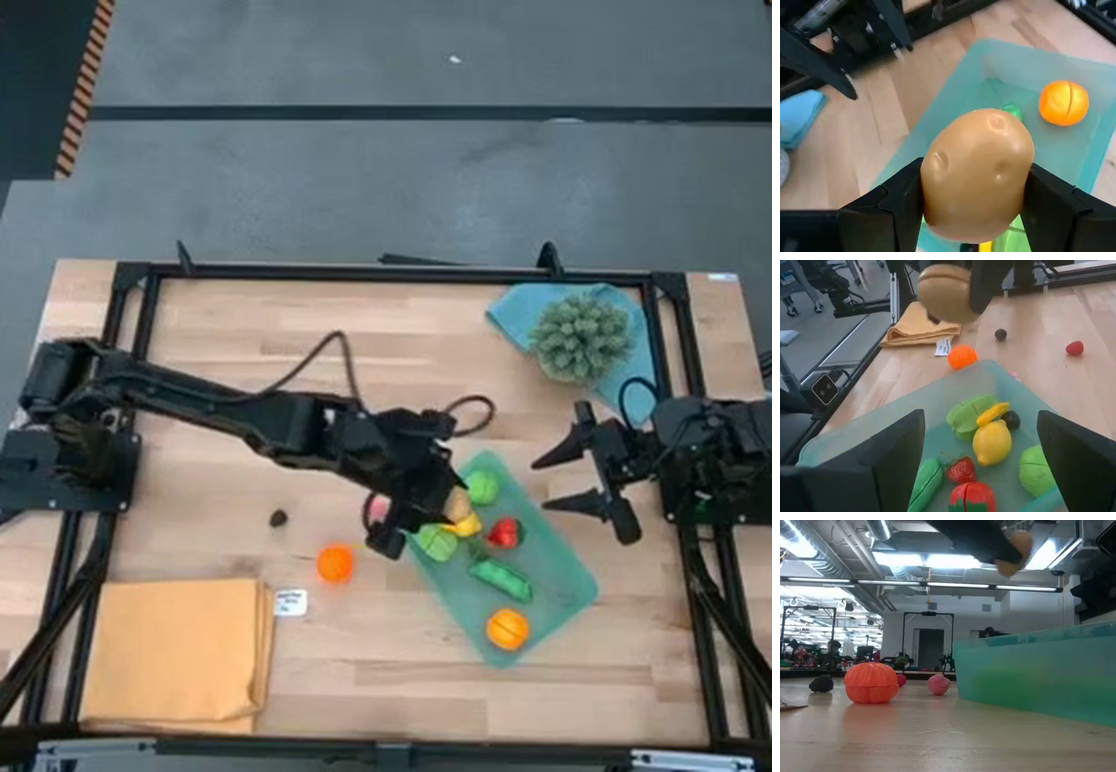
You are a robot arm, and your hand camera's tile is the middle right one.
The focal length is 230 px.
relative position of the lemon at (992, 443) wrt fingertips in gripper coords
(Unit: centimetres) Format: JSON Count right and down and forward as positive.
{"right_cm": 2, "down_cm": 9, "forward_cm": 11}
